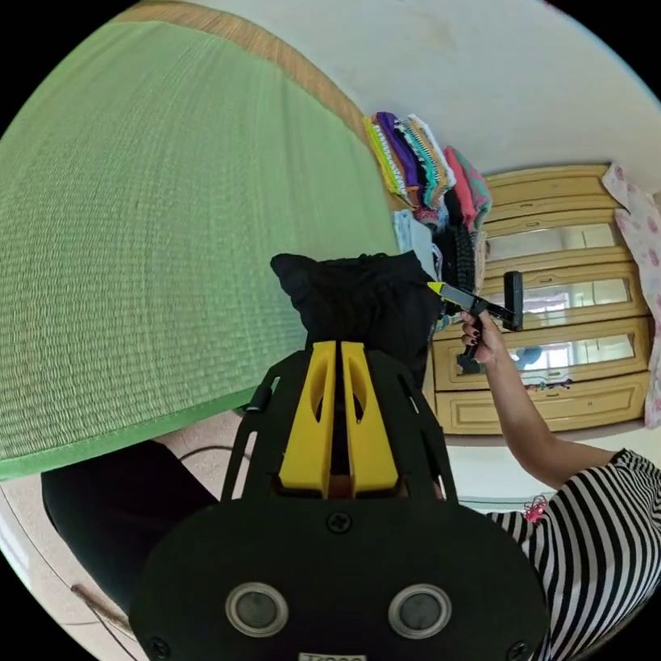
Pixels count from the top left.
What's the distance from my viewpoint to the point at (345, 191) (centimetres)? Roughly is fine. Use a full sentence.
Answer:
Along the camera's viewing axis, the point at (345, 191) is 52 centimetres out.
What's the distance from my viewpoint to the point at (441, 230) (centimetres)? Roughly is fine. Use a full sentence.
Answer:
Along the camera's viewing axis, the point at (441, 230) is 111 centimetres out.
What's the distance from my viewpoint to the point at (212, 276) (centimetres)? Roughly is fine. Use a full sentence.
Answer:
Along the camera's viewing axis, the point at (212, 276) is 24 centimetres out.
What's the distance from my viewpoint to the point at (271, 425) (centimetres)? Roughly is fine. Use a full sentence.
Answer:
Along the camera's viewing axis, the point at (271, 425) is 7 centimetres out.
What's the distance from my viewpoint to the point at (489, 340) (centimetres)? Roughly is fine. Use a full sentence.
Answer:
Along the camera's viewing axis, the point at (489, 340) is 38 centimetres out.
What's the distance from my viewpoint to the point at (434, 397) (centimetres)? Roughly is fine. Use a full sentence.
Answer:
Along the camera's viewing axis, the point at (434, 397) is 168 centimetres out.
